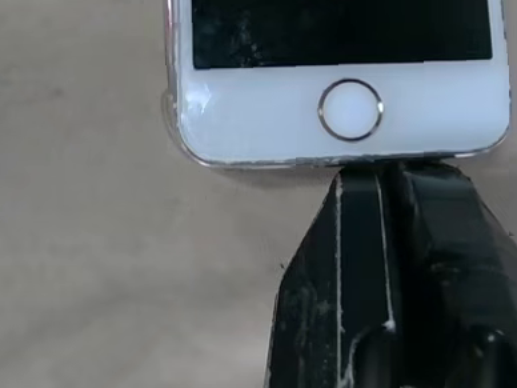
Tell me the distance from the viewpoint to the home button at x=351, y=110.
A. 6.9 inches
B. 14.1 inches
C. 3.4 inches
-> C.
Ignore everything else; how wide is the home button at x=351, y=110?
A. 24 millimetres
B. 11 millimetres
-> B.
